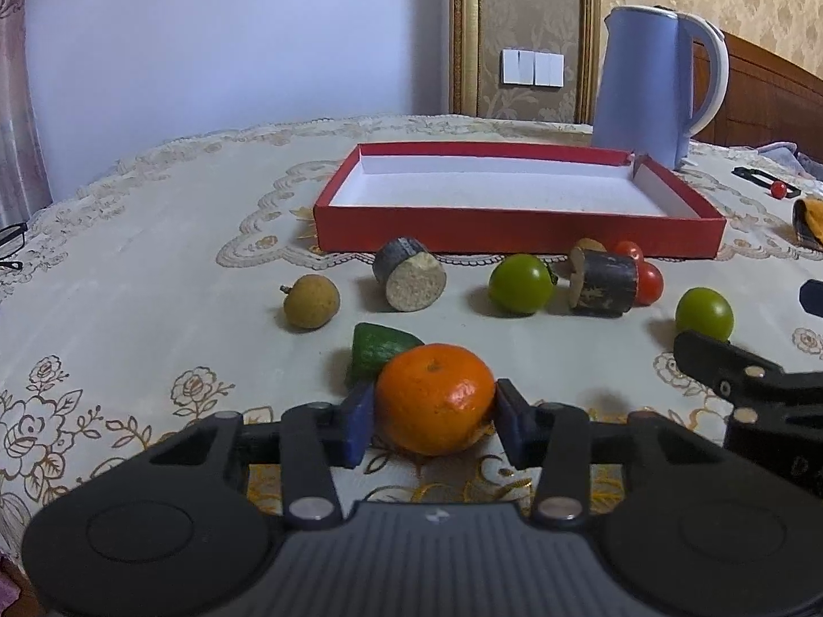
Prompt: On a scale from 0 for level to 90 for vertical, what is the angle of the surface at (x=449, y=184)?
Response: 1 deg.

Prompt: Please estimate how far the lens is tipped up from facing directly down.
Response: 55 deg.

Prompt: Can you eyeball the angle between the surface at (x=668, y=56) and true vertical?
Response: 5 deg.

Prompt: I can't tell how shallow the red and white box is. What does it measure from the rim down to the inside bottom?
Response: 1.2 inches.

